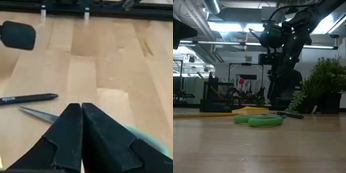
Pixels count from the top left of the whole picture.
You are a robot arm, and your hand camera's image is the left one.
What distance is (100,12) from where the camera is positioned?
0.68m

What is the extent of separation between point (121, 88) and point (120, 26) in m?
0.25

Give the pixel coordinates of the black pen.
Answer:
[5, 100]

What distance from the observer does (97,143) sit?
7.8 cm

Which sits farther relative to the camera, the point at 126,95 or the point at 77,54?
the point at 77,54

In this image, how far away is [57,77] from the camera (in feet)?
1.50

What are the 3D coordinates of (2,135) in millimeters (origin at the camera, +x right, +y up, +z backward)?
(-106, -61, -339)

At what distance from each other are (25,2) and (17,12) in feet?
0.13

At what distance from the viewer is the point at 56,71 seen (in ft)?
1.55

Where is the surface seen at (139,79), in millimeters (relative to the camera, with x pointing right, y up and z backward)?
(86, 12, -472)

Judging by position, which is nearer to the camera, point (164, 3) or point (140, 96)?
point (140, 96)

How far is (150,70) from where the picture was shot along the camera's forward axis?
0.50 metres

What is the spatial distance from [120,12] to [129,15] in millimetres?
25

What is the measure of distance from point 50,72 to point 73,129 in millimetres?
394

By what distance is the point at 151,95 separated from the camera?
439 mm

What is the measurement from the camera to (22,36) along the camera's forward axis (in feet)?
0.98

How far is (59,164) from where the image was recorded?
6.1cm

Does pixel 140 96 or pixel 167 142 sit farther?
pixel 140 96
